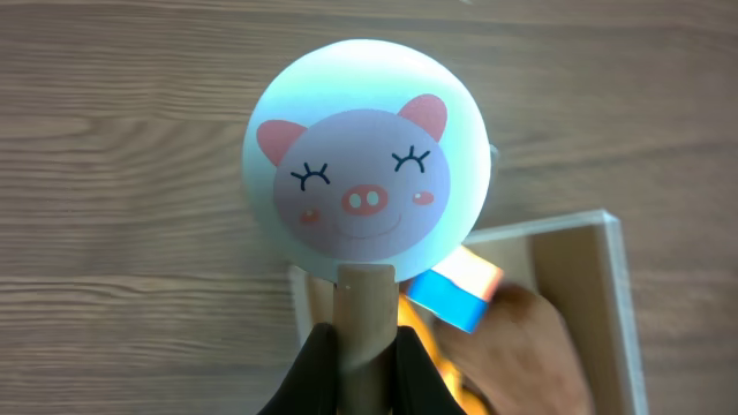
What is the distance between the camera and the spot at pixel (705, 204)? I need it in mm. 332 mm
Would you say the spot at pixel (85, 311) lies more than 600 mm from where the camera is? no
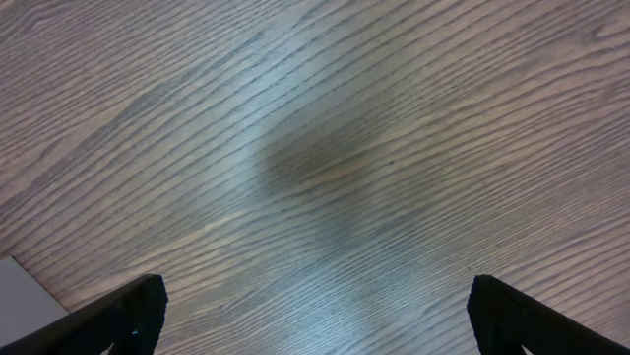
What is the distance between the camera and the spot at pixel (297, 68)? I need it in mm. 256 mm
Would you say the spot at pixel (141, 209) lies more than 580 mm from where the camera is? no
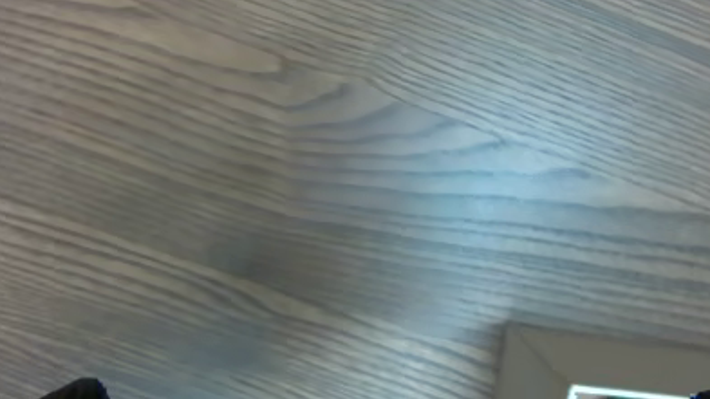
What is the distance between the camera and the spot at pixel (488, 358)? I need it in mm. 335 mm
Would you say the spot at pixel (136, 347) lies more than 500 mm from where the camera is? no
